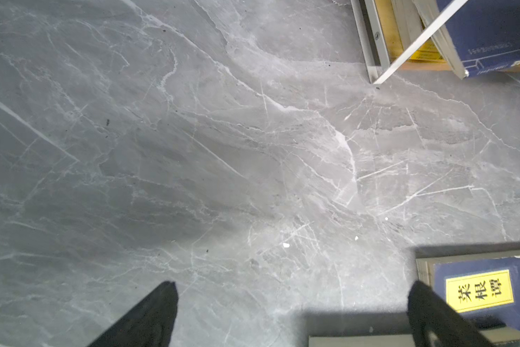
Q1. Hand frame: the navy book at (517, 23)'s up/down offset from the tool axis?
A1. Up by 9.6 cm

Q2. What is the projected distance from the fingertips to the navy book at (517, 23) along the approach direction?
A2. 20.4 cm

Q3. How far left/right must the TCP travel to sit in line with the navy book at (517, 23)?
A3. Right by 22.7 cm

